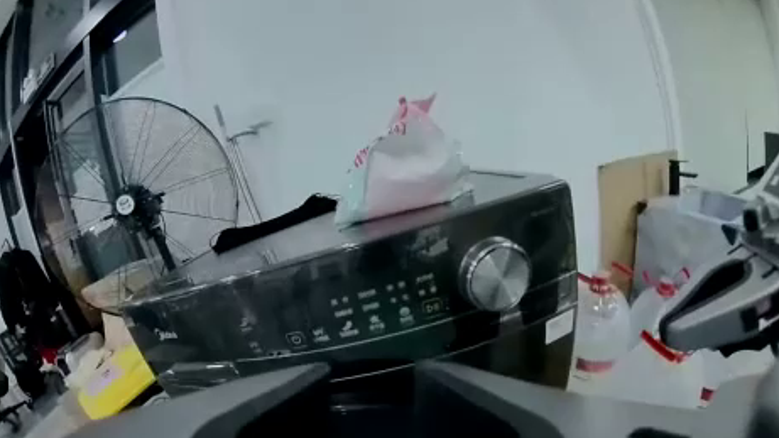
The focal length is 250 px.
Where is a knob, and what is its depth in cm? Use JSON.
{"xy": [495, 269], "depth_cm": 20.2}
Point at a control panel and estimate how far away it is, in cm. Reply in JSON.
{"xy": [350, 308], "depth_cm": 23.2}
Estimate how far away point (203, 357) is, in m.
0.269
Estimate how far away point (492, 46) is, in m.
0.776
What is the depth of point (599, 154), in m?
0.867
